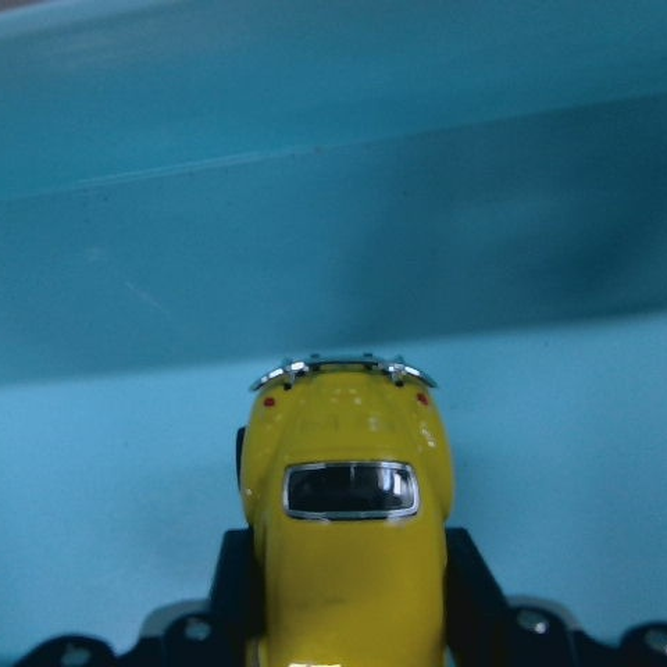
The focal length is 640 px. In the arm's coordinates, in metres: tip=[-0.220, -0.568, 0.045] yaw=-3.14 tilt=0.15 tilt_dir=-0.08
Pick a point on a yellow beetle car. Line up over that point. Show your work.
Yellow beetle car: pixel (342, 452)
Going straight down, the gripper lands at: (346, 570)
Error right in the image ≈ 0.001 m
Error up in the image ≈ 0.036 m
Image right, in the arm's axes = (cos(yaw), sin(yaw)) = (cos(-3.14), sin(-3.14)) = (-1.000, -0.002)
Image up, in the arm's axes = (-sin(yaw), cos(yaw)) = (0.002, -1.000)
Move = error right × image right + error up × image up = 0.001 × (-1.000, -0.002) + 0.036 × (0.002, -1.000) = (-0.001, -0.036) m
Target = tip + move = (-0.220, -0.568) + (-0.001, -0.036) = (-0.221, -0.604) m
Distance to move = √((-0.001)² + (-0.036)²) = 0.036 m
Already lined up (within 0.02 m)? 0.036 ≥ 0.02, so no
